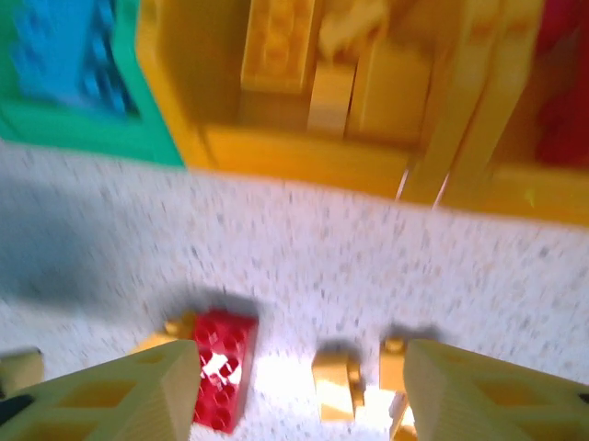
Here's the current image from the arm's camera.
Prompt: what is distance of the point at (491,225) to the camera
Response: 18.2 centimetres

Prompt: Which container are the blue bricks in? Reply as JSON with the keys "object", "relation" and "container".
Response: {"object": "blue bricks", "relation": "in", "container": "green bin"}

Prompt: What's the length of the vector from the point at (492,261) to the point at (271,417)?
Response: 15.5 centimetres

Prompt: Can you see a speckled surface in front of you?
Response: Yes, a pale speckled surface fills much of the view.

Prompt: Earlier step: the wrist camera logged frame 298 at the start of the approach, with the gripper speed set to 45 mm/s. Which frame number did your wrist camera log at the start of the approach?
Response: The wrist camera logged frame 298 at the start of the approach.

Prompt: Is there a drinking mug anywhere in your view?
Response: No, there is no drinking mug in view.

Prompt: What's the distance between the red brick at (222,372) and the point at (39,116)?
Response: 16.7 centimetres

